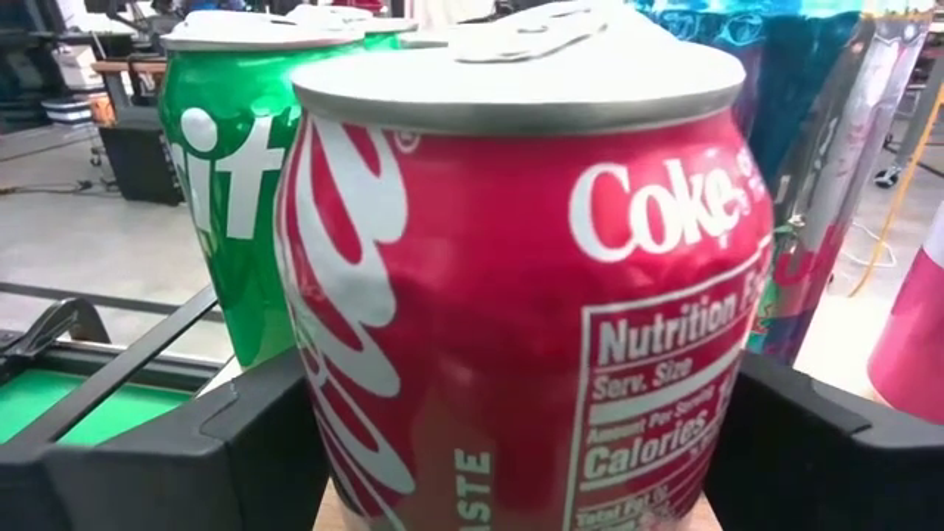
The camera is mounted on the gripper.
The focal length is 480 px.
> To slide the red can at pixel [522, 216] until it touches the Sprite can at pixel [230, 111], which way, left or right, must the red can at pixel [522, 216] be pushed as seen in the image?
left
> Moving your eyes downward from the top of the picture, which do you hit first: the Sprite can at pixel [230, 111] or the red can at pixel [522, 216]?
the Sprite can
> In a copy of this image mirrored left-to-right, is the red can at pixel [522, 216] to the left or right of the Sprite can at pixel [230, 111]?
left
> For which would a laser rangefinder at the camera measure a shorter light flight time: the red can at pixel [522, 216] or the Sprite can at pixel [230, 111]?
the red can
